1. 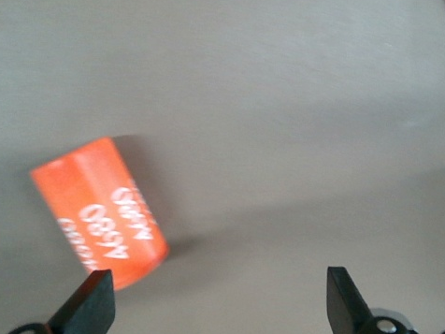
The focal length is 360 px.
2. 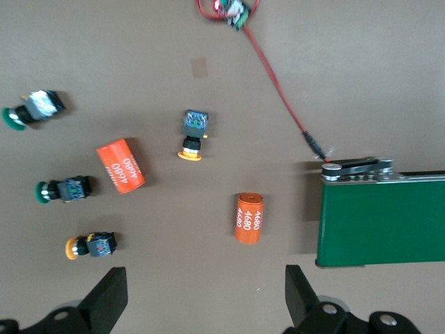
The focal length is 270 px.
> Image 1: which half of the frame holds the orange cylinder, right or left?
left
